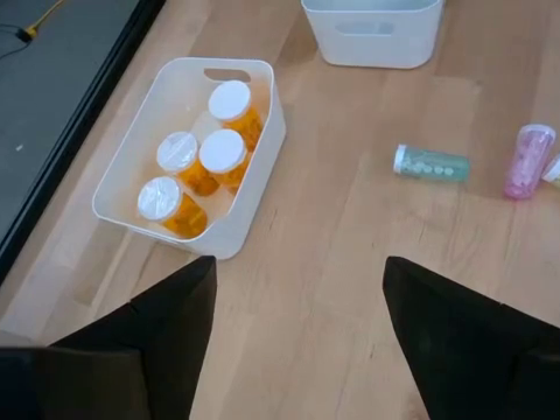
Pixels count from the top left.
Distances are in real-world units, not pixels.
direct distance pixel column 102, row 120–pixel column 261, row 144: 298 mm
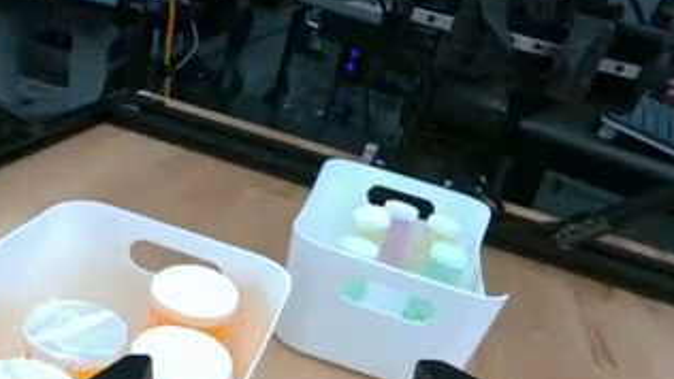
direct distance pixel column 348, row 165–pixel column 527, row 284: 224 mm
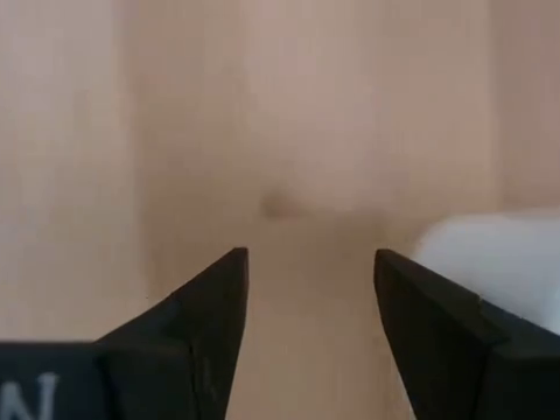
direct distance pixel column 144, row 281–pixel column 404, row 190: 105 mm
